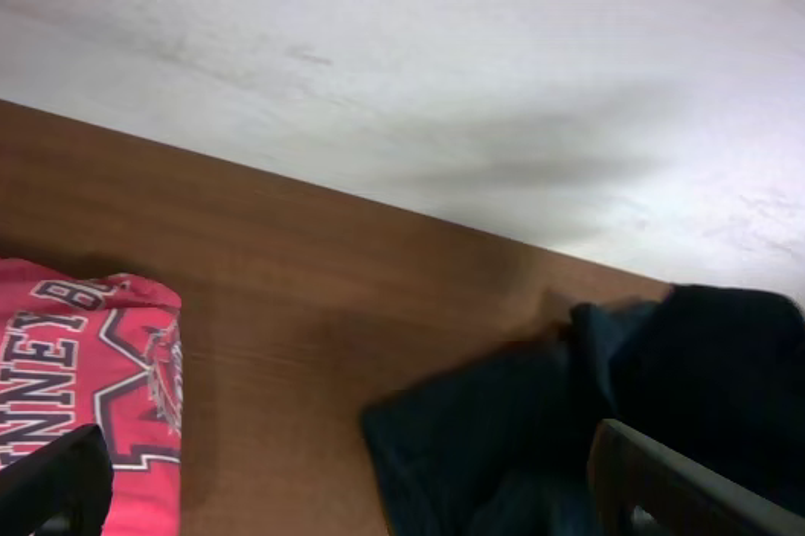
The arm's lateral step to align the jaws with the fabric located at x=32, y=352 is 9 inches to the left.
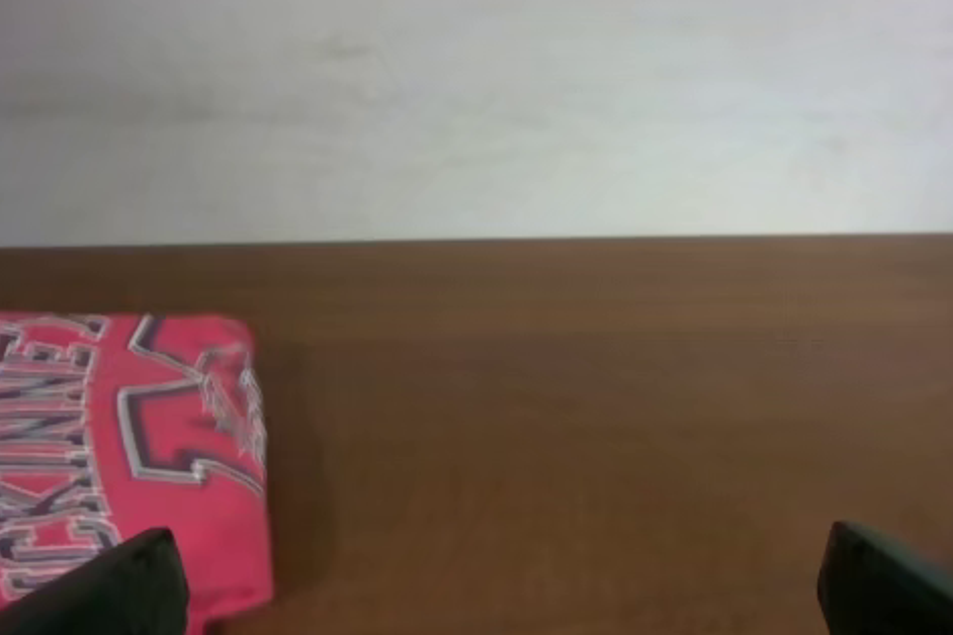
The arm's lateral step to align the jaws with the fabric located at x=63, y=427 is 8 inches to the left.
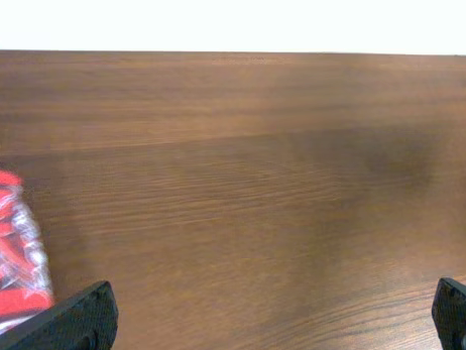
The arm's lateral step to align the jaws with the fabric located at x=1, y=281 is 8 inches to the left.
